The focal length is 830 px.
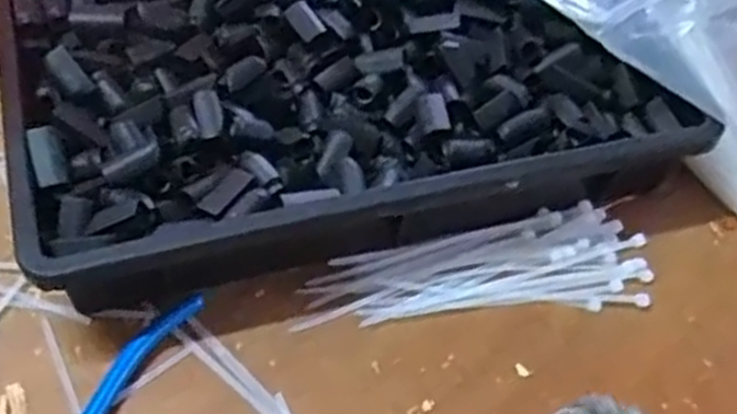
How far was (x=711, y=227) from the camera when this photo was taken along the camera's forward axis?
491 millimetres

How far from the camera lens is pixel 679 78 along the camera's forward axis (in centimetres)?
45.3

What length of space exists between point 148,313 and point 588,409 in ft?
0.792

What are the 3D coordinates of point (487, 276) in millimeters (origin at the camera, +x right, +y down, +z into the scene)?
(64, 38, 455)

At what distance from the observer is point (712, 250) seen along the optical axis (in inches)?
18.92

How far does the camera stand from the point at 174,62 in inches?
19.10

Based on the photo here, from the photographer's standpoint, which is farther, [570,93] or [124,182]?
[570,93]

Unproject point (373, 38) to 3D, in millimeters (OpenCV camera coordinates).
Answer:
(3, -103, 517)

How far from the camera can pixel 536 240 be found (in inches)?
18.37

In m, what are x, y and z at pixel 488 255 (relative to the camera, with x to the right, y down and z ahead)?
(0.066, 0.027, 0.461)

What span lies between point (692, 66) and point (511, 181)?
0.120 m

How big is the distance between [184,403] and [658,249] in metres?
0.274

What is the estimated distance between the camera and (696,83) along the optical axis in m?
0.454

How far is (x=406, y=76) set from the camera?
50.3 cm

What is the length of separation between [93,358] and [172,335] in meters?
0.040

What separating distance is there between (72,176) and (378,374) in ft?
0.605

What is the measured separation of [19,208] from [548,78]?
0.296 m

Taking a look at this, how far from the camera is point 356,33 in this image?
1.700 ft

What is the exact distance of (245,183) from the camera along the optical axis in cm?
42.7

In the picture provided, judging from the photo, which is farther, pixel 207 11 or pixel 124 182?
pixel 207 11
